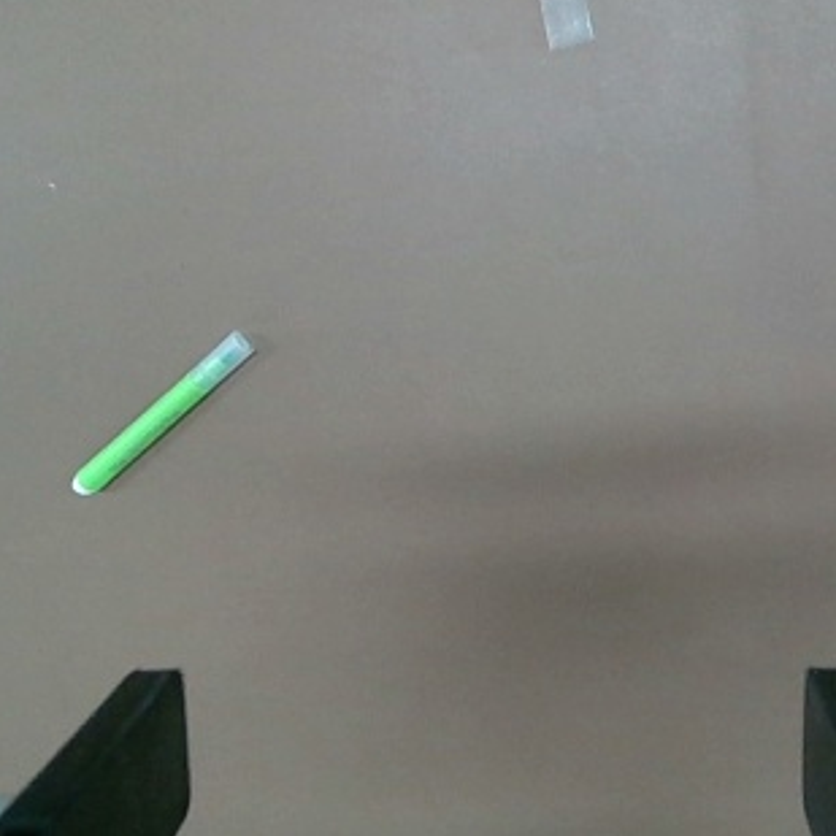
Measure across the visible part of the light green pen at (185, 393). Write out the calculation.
Real size ≈ 13.4 cm
Endpoints: (77, 490), (247, 340)
Size in pixels = √((247 - 77)² + (490 - 340)²) = 227 px
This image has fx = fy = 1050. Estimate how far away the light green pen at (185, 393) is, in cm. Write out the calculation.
Depth = focal length × real size / size in pixels = 1050 × 13.4 / 227 = 62.0 cm
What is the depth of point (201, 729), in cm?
61.0
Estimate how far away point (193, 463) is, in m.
0.595
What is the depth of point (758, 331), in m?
0.556
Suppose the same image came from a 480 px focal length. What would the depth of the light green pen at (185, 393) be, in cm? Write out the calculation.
Depth = focal length × real size / size in pixels = 480 × 13.4 / 227 = 28.3 cm
